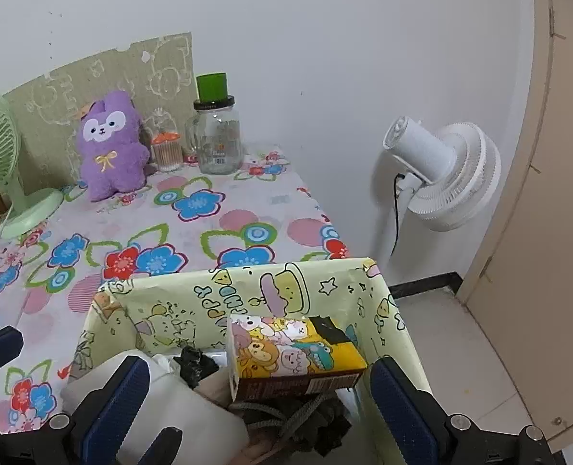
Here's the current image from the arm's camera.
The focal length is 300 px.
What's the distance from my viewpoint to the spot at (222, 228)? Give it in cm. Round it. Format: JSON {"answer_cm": 40}
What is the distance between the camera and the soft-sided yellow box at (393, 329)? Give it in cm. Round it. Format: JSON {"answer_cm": 16}
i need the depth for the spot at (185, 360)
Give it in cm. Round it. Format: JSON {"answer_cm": 19}
